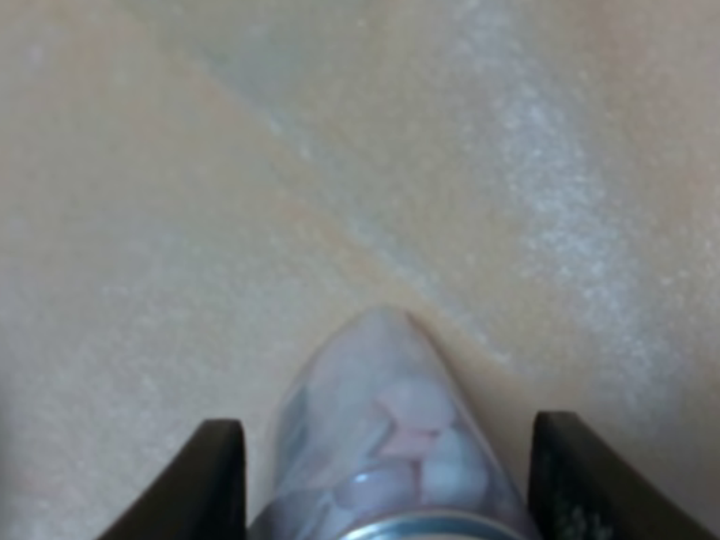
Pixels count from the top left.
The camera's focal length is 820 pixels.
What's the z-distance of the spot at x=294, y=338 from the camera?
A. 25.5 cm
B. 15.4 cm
B.
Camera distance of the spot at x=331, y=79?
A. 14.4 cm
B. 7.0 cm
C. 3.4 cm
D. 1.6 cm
A.
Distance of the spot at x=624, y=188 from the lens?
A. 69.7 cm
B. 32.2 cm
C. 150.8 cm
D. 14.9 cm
D.
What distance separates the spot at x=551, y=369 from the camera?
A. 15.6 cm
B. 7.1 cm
A.
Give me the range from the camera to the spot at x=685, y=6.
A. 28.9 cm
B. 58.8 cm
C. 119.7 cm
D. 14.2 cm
D.
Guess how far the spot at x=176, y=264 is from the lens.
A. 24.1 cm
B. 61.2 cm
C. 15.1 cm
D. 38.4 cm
C.
